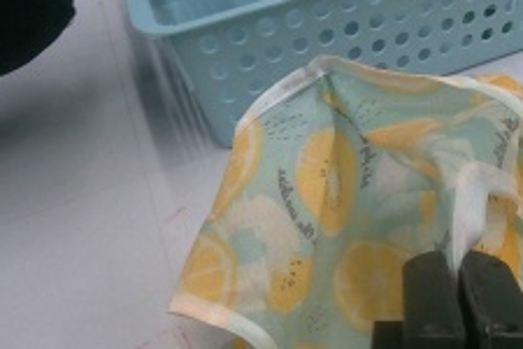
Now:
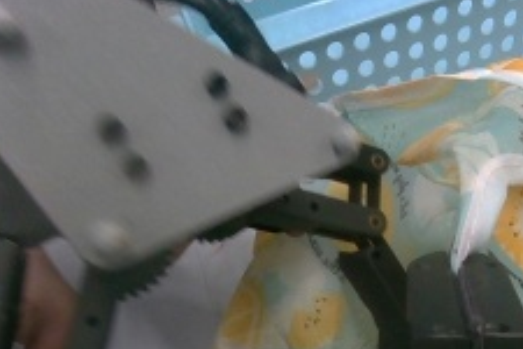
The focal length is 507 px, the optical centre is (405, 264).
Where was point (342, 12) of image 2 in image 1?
out of view
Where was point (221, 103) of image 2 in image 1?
moved
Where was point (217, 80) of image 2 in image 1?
moved
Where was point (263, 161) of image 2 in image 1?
moved
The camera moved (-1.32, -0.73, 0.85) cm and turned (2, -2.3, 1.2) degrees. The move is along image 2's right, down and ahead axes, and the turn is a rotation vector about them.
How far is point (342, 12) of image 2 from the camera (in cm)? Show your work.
Same point in image 1: out of view, so can't triangulate
Estimated depth: about 41.0 cm
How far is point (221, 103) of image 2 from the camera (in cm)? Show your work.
Same point in image 1: it moved, so can't triangulate
Estimated depth: about 11.4 cm
